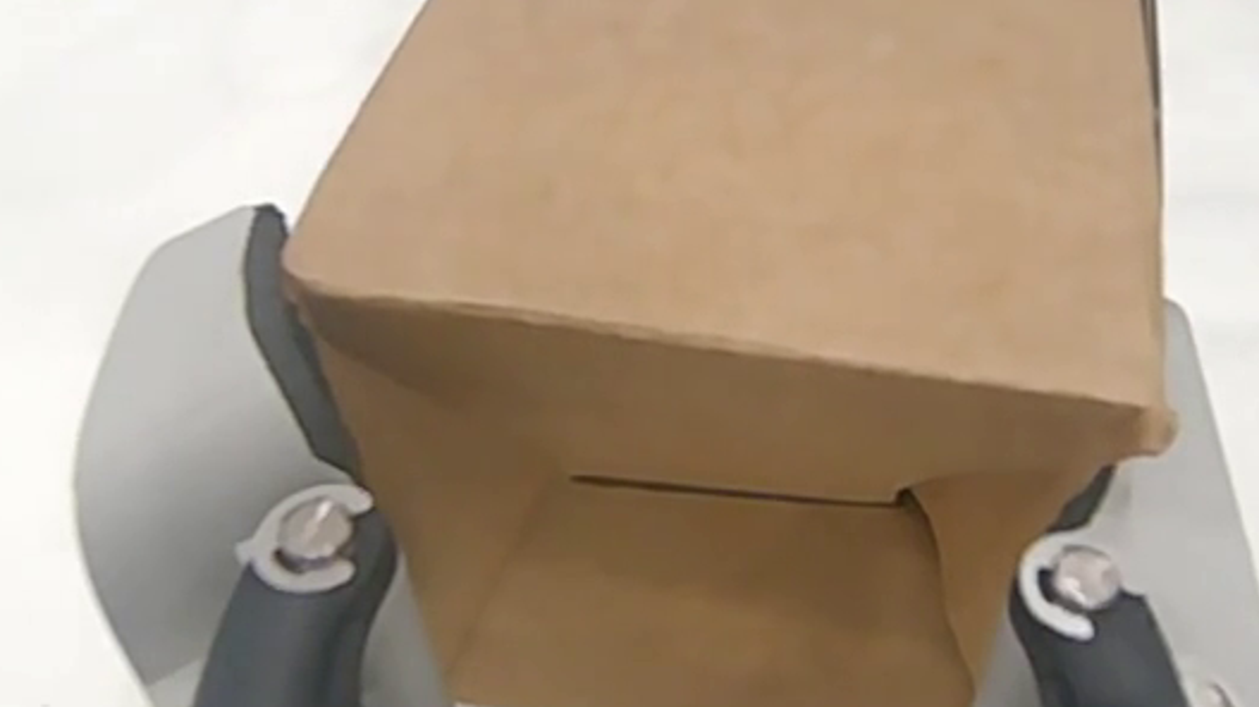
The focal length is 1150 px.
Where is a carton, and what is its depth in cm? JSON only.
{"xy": [763, 146], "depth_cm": 11.0}
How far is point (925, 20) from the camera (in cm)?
12.9
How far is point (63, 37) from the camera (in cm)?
24.2
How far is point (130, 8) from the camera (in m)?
0.25
